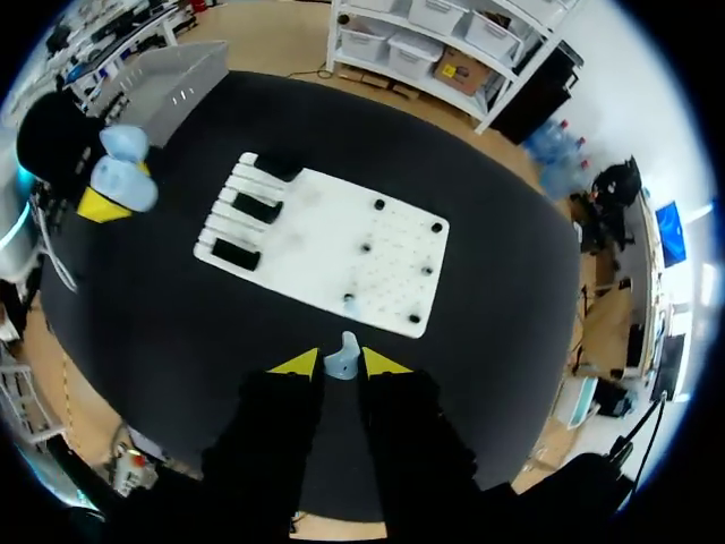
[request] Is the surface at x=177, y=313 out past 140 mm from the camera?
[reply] Yes
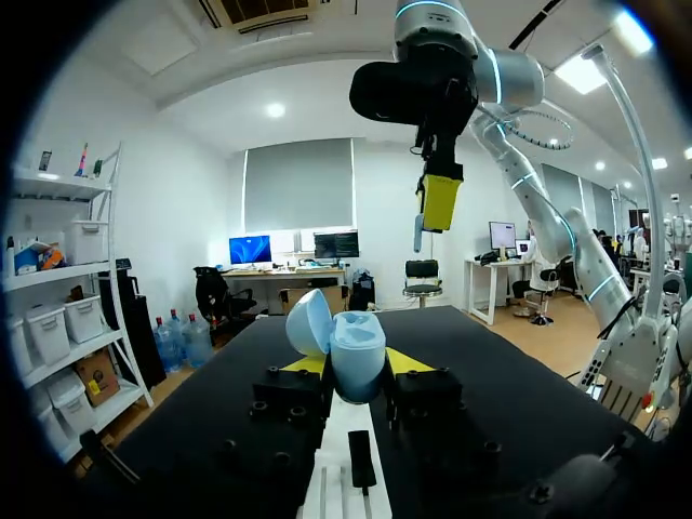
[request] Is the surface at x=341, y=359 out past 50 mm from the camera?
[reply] Yes
